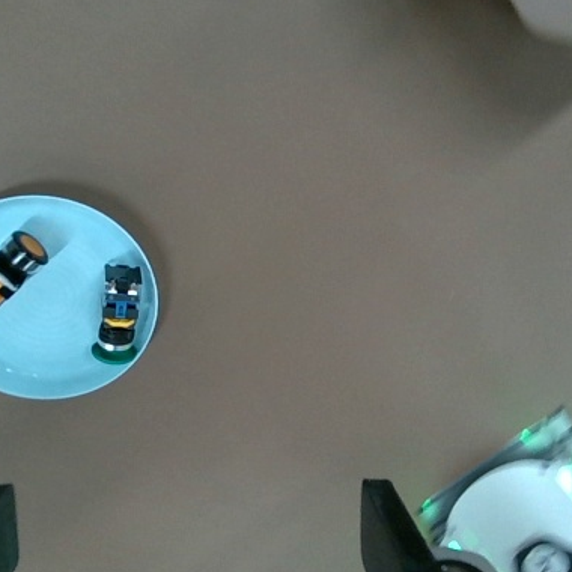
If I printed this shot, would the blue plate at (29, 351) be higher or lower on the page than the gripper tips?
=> higher
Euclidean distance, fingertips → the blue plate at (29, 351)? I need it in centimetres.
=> 38.1 centimeters
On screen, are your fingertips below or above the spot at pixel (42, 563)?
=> above
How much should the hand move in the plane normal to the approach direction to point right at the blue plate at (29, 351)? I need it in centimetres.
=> 16.5 centimeters to the left, then 3.8 centimeters down
